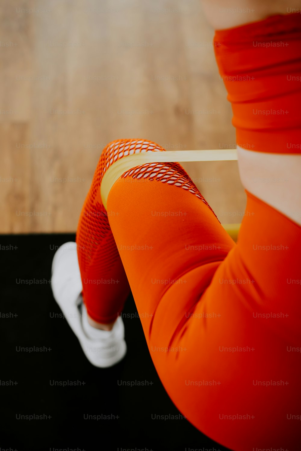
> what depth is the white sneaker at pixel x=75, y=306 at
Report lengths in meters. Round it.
1.18
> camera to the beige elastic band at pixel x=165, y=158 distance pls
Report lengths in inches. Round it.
33
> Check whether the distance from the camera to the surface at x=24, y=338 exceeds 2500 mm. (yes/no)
No
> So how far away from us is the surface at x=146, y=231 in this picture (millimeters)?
758
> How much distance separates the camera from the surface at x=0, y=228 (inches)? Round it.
54
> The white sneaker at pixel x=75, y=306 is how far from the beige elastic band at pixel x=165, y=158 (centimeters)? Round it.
44
